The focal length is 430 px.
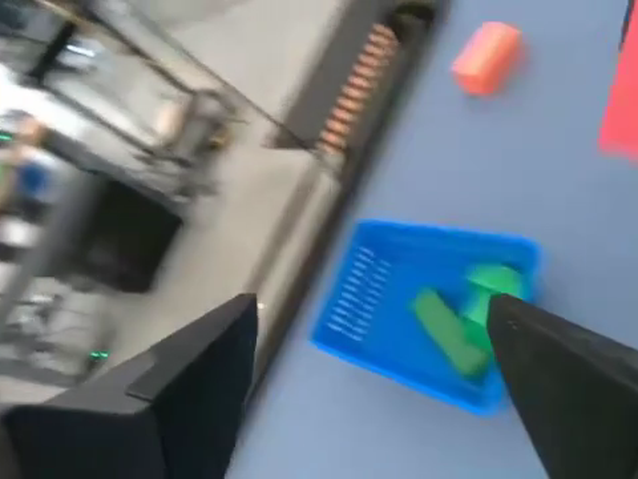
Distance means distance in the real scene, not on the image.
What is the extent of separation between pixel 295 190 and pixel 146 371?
201.4cm

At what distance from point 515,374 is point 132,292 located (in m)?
2.764

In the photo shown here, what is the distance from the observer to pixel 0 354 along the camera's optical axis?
231.7 cm

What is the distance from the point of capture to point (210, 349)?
0.255ft

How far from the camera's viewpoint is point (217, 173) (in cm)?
263.5

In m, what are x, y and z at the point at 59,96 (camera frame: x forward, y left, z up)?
(2.635, 1.562, 0.859)

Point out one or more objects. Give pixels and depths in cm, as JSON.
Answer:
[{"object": "blue tray", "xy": [363, 300], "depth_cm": 37.3}]

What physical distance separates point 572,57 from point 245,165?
2202 millimetres

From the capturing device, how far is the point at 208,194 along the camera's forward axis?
8.467 ft

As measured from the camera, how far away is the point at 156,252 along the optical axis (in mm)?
2522

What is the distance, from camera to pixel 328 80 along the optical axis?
7.327 feet

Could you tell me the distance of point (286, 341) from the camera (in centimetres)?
43.7

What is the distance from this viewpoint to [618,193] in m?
0.301

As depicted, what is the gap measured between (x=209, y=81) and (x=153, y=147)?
659 millimetres

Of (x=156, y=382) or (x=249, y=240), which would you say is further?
(x=249, y=240)

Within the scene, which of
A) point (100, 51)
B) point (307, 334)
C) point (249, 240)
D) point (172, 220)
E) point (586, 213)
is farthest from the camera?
point (100, 51)

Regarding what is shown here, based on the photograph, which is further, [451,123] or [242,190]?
[242,190]

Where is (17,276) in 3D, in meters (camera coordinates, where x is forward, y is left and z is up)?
(2.180, 1.499, -0.183)
